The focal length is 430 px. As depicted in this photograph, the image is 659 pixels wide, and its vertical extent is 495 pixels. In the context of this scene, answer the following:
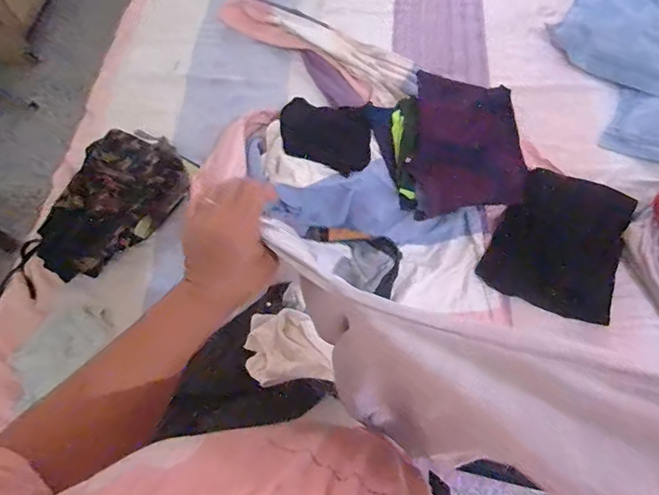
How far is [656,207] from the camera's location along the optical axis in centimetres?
82.1

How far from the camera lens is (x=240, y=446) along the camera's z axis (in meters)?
0.295

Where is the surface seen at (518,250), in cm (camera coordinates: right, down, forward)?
(41.5, 0.5, 90.8)

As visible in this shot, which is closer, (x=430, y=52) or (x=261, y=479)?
(x=261, y=479)

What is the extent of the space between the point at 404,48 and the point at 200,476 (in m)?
1.135

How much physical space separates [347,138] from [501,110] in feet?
1.223

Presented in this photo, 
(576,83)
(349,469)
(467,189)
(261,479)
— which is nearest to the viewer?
(261,479)

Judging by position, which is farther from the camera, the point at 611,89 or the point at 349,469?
the point at 611,89

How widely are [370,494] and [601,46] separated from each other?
1.159 m

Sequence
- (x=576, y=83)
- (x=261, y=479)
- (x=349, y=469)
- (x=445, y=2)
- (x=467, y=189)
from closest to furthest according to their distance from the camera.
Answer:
(x=261, y=479) → (x=349, y=469) → (x=467, y=189) → (x=576, y=83) → (x=445, y=2)

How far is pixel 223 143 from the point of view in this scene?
0.984 metres

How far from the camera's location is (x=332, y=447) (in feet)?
1.147

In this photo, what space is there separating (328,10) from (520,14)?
52.5 centimetres

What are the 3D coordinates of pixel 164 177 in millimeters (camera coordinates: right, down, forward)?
(-347, -151, 982)

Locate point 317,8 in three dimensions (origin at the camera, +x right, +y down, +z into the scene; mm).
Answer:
(-28, -624, 1138)

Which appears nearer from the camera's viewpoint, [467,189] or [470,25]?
[467,189]

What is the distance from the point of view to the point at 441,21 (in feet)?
3.740

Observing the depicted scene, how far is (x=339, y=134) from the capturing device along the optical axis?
3.058 ft

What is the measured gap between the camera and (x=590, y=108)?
100.3 cm

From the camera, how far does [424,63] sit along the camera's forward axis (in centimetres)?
109.2

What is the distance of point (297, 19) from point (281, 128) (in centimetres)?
39.6

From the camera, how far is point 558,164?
976 mm

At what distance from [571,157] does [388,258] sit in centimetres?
54.1
